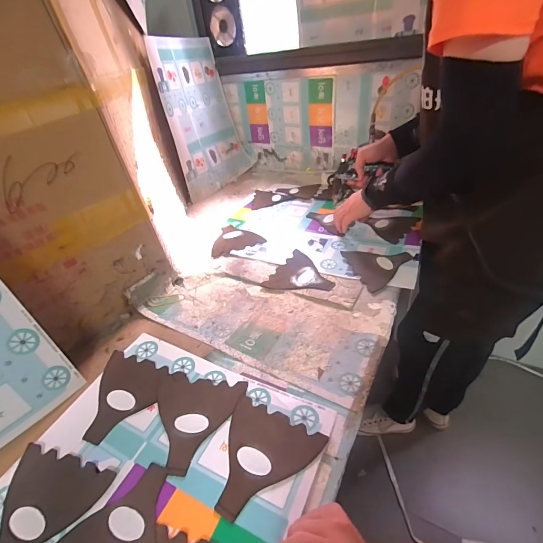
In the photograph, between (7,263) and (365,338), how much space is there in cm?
61.1

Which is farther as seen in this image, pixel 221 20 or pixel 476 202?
pixel 221 20

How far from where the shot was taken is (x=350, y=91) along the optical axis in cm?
108.8

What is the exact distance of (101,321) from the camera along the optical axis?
666 millimetres

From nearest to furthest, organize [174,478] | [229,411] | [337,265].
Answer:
[174,478] < [229,411] < [337,265]

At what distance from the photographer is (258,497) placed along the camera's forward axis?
393 millimetres

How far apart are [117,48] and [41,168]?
1.385 ft

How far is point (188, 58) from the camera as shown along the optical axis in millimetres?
1102

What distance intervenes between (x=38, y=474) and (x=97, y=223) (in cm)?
40.9

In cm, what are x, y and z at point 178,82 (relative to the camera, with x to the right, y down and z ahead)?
(-29.8, -60.7, 105.8)

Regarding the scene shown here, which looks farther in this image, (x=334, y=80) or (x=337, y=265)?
(x=334, y=80)

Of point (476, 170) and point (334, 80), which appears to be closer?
point (476, 170)

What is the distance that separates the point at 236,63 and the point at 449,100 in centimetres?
99.5

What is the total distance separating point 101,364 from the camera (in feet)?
1.93

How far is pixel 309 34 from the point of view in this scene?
41.54 inches

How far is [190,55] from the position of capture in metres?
1.11

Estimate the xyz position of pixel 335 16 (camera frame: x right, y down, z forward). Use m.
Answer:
(0.198, -0.777, 0.998)

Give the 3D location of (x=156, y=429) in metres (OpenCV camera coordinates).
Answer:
(-0.171, 0.238, 0.479)

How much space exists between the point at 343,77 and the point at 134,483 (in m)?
1.20

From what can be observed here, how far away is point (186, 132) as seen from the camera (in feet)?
3.62

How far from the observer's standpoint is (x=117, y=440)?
0.47 m

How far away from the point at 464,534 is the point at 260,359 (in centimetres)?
92.5

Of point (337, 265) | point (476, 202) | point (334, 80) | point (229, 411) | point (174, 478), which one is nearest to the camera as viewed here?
point (174, 478)
